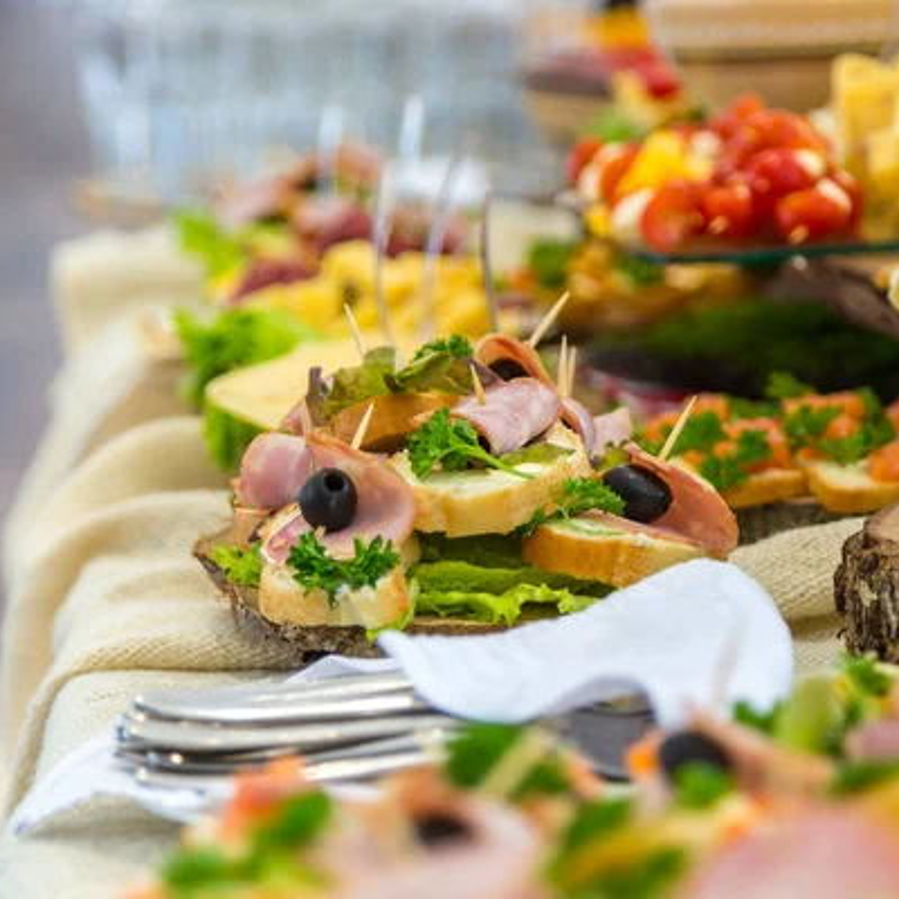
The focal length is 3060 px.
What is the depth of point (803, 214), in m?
1.57
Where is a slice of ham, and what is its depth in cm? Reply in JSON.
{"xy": [371, 504], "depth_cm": 117.7}
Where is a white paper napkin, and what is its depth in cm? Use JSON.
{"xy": [529, 675], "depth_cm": 101.8}
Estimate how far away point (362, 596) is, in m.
1.16
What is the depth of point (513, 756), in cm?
83.5
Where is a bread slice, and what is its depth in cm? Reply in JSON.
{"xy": [493, 491], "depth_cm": 117.6}
